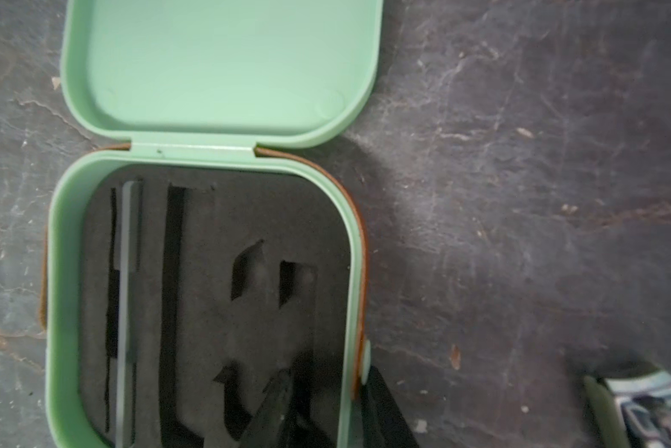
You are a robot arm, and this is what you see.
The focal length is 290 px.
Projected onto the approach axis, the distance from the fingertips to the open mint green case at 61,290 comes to 18 millimeters.
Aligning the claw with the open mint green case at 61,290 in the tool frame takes 95 millimeters to the left and 25 millimeters up.
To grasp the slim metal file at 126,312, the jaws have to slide left.
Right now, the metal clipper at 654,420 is 85 millimeters from the gripper tips.
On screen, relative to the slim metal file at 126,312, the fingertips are lower.
